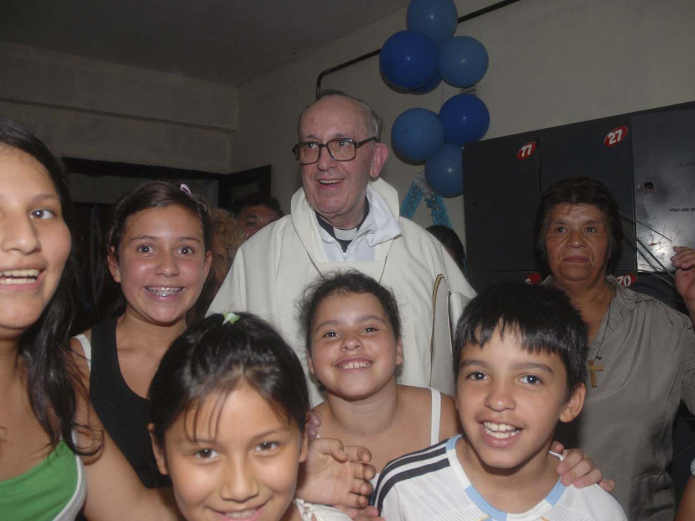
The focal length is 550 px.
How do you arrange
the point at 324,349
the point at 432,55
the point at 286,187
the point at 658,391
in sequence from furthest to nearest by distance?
the point at 286,187 > the point at 432,55 > the point at 658,391 > the point at 324,349

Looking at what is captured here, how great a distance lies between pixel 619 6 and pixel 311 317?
10.6 feet

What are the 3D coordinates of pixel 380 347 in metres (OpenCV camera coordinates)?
(0.10, 0.28, 1.74)

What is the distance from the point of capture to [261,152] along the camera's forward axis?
23.3 ft

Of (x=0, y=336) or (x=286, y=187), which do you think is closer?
(x=0, y=336)

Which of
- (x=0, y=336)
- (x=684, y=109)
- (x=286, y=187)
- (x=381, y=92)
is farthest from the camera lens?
(x=286, y=187)

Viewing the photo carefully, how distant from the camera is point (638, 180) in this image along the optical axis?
2.87 m

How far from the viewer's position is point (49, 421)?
4.14 ft

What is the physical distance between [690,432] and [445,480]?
204 centimetres

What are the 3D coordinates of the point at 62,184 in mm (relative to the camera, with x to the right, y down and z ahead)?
(-636, -171, 1224)

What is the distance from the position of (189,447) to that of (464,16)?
14.4ft

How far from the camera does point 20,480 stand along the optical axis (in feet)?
3.76

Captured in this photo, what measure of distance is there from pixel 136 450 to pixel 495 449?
105 cm

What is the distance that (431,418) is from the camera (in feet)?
5.99

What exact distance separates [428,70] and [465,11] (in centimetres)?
75

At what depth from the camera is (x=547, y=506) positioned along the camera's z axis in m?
1.39

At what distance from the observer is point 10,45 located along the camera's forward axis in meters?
5.91

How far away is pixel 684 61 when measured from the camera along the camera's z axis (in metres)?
3.37

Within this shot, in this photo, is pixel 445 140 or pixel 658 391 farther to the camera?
pixel 445 140

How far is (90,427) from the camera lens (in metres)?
1.33

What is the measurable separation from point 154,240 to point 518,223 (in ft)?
7.80

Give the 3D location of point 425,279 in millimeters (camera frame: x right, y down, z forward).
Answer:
(340, 84, 2380)
